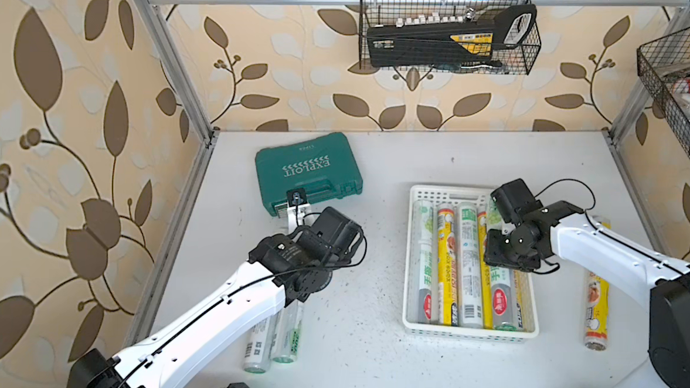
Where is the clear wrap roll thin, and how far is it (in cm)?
(286, 323), 84.5 cm
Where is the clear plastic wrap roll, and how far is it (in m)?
(257, 358), 0.808 m
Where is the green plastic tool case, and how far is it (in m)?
(324, 167), 1.083 m
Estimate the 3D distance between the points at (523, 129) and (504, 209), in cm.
55.6
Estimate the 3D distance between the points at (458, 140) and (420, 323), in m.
0.559
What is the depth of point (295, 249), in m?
0.556
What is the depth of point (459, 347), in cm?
85.5
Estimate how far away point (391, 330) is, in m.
0.879
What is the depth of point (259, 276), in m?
0.515
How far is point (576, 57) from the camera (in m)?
1.085
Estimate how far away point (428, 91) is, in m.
1.146
